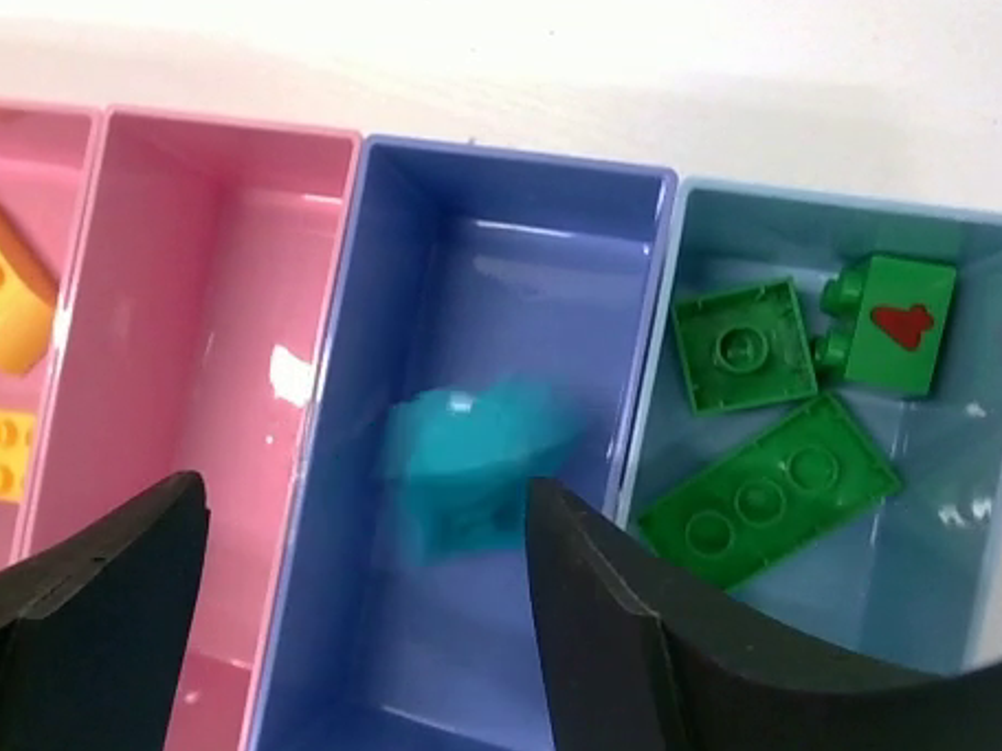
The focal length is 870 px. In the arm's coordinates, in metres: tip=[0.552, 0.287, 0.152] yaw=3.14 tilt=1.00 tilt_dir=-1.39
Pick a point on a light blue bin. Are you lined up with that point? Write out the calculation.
Light blue bin: at (895, 587)
Where the gripper would land if it went straight down: (462, 487)
Gap right in the picture ≈ 0.107 m
Gap up in the picture ≈ -0.025 m
Picture right, in the arm's axes = (cos(yaw), sin(yaw)) = (cos(3.14), sin(3.14)) = (-1.000, 0.002)
Picture up, in the arm's axes = (-sin(yaw), cos(yaw)) = (-0.002, -1.000)
Move = gap right * picture right + gap up * picture up = 0.107 * (-1.000, 0.002) + (-0.025) * (-0.002, -1.000) = (-0.107, 0.025) m
Goal = tip + move = (0.552, 0.287) + (-0.107, 0.025) = (0.445, 0.312) m
Length of the move = sqrt((-0.107)^2 + 0.025^2) = 0.110 m
Lined up (within 0.02 m)? 0.110 >= 0.02, so no
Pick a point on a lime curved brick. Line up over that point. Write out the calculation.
Lime curved brick: at (811, 473)
Where the gripper would land if it went straight down: (462, 487)
Gap right in the picture ≈ 0.090 m
Gap up in the picture ≈ 0.004 m
Picture right, in the arm's axes = (cos(yaw), sin(yaw)) = (cos(3.14), sin(3.14)) = (-1.000, 0.002)
Picture up, in the arm's axes = (-sin(yaw), cos(yaw)) = (-0.002, -1.000)
Move = gap right * picture right + gap up * picture up = 0.090 * (-1.000, 0.002) + 0.004 * (-0.002, -1.000) = (-0.090, -0.004) m
Goal = tip + move = (0.552, 0.287) + (-0.090, -0.004) = (0.462, 0.283) m
Length of the move = sqrt((-0.090)^2 + (-0.004)^2) = 0.090 m
Lined up already (within 0.02 m)? 0.090 >= 0.02, so no
